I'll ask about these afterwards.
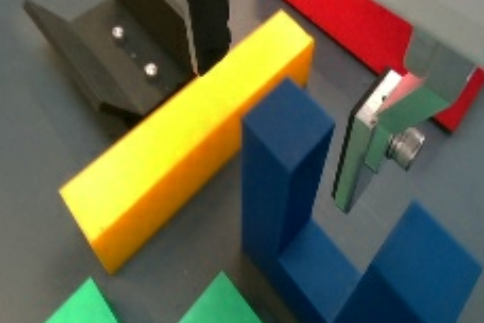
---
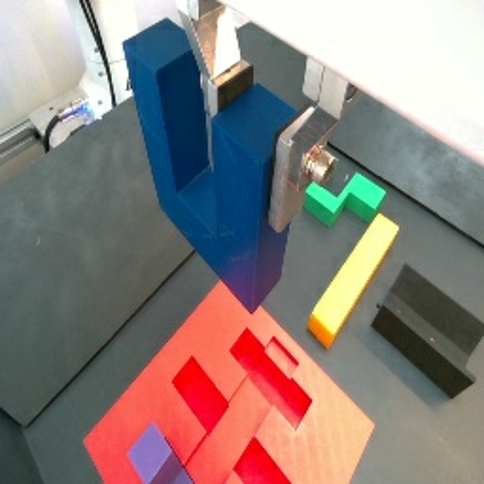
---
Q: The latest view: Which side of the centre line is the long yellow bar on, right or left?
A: Right.
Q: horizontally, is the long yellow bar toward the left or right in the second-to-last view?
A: Left.
